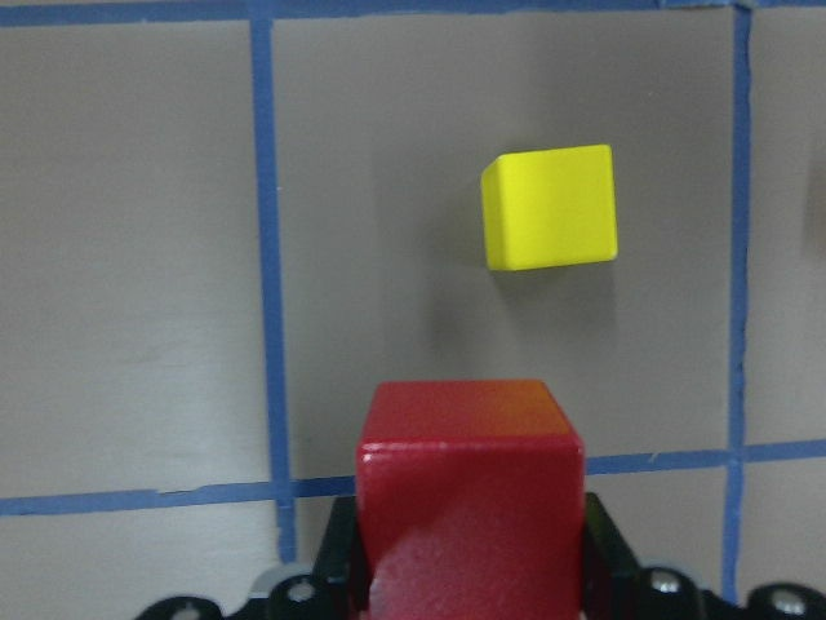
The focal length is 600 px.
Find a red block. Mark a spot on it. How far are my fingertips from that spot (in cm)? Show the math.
Where the fingertips would meet: pixel (462, 526), depth ≈ 16.0 cm
Red block: pixel (471, 465), depth ≈ 13.2 cm
Ahead = object depth - fingertip depth = 13.2 - 16.0 = -2.8 cm
Right of the fingertips ≈ 0.0 cm
Down from the fingertips ≈ -2.4 cm
Total distance = sqrt(ahead^2 + right^2 + down^2) = sqrt((-2.8)^2 + 0.0^2 + (-2.4)^2) = 3.7 cm
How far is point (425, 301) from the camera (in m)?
0.30
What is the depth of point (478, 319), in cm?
30.7
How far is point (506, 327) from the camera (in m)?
0.31
